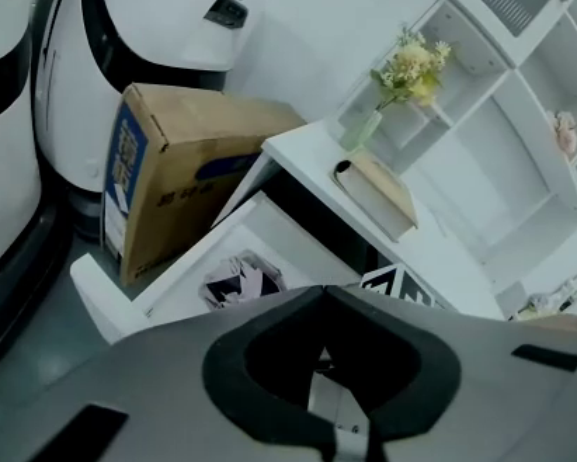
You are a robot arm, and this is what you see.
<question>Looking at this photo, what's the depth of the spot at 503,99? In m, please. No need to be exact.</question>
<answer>~0.43m.</answer>
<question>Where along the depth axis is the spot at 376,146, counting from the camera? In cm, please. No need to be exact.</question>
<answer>~76cm.</answer>
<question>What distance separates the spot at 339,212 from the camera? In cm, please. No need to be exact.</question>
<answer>~31cm.</answer>
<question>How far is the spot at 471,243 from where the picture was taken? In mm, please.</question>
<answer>~844mm.</answer>
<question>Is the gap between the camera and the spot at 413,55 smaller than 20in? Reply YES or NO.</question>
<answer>YES.</answer>
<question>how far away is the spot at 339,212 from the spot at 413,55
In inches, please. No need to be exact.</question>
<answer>~14in.</answer>
